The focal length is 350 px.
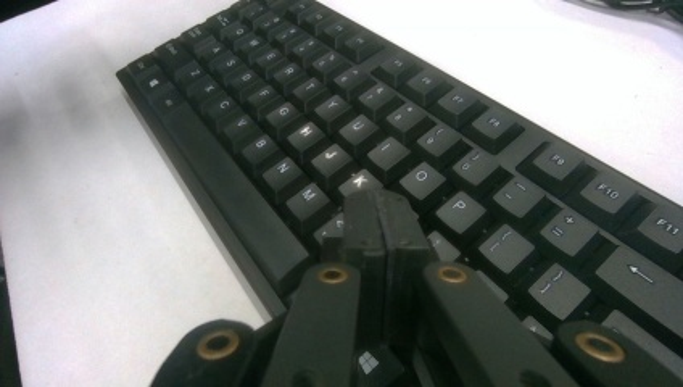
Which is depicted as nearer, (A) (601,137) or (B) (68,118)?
(A) (601,137)

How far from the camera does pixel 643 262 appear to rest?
0.347ft

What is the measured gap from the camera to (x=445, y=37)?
21.5 cm

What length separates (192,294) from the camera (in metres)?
0.145

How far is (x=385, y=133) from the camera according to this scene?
0.510 feet

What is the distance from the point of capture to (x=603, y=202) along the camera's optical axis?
0.117 m

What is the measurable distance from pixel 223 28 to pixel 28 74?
16.3 centimetres

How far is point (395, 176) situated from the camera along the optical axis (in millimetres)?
139

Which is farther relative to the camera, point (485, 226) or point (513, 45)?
point (513, 45)

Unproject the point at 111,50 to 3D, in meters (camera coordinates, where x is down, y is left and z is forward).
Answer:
(-0.107, 0.171, 0.260)

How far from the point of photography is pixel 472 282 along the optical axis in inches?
2.61

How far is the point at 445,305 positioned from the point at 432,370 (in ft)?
0.053

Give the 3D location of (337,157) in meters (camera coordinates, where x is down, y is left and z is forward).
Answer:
(-0.015, 0.002, 0.146)

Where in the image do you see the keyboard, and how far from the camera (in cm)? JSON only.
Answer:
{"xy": [266, 137], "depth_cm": 15.9}

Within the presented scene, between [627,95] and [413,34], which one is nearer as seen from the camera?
[627,95]

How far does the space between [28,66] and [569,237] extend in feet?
1.185

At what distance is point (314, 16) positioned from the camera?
0.205m

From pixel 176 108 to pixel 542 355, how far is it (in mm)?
189
